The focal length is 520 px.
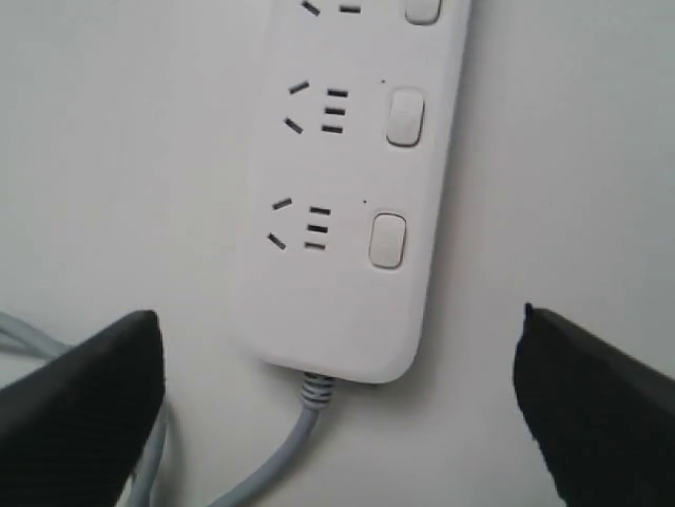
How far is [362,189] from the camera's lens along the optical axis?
0.584 ft

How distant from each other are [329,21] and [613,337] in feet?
0.503

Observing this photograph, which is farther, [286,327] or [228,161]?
[228,161]

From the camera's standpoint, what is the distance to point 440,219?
0.204 metres

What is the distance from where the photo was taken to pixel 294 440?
0.660 ft

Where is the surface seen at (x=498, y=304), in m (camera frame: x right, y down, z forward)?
(0.062, 0.028, 0.199)

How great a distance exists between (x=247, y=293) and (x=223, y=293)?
4.1cm

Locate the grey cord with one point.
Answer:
[285, 453]

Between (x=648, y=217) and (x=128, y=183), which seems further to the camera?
(x=128, y=183)

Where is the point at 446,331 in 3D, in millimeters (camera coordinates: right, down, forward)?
(43, 39, 203)

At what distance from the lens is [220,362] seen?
0.222m

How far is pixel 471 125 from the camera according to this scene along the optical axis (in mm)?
202

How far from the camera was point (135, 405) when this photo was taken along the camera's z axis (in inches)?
4.17

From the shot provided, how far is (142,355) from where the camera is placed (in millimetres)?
108

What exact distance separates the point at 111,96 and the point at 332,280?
5.52 inches

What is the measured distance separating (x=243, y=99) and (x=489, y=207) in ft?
0.365

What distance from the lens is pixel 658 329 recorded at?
0.616 ft

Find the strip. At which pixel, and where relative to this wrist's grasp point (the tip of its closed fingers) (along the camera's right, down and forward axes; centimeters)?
(348, 211), offset (0.3, -3.8, 5.9)
